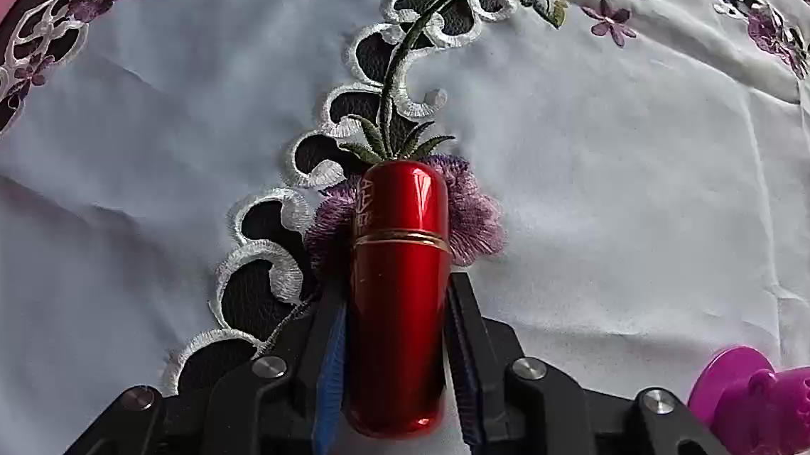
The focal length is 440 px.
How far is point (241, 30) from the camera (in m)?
0.163
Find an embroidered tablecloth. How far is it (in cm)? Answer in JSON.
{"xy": [621, 135], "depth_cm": 15.5}
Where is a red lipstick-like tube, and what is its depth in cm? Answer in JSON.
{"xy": [401, 298], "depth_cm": 10.0}
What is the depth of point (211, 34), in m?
0.161
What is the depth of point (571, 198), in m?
0.140
